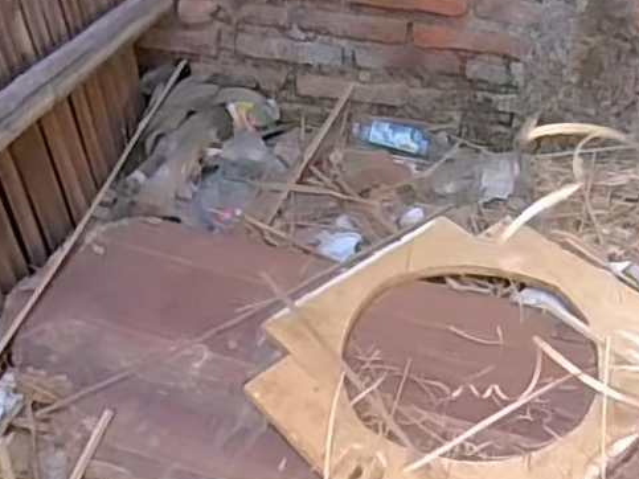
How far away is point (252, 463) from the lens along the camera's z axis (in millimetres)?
953

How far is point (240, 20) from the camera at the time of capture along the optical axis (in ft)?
4.83

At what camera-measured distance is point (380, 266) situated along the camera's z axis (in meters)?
1.15

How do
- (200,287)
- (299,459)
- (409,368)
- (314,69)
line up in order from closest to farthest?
(299,459) → (409,368) → (200,287) → (314,69)

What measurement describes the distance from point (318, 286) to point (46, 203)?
45.1 centimetres

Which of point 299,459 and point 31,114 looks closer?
point 299,459

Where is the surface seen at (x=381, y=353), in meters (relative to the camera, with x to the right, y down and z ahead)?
(0.082, 0.147, 1.040)

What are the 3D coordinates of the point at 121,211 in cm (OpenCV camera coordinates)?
(-31.7, -4.7, 132.5)

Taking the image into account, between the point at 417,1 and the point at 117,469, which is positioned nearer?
the point at 117,469

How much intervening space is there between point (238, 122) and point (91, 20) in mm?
324

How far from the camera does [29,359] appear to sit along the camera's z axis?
3.622ft

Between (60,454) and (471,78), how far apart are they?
87.1 centimetres

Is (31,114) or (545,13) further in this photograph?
(545,13)

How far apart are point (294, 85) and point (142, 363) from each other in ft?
2.14

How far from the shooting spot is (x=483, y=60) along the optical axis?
1350mm

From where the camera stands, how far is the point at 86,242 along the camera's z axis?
1252mm

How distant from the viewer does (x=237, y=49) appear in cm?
150.3

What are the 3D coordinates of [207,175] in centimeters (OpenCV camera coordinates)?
(-19.2, -11.2, 140.4)

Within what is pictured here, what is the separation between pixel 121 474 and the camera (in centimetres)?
97.0

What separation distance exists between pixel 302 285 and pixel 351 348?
5.05 inches

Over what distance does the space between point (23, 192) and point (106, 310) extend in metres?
0.22

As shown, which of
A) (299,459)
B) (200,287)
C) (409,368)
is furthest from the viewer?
(200,287)

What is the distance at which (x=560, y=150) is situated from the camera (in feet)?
4.54
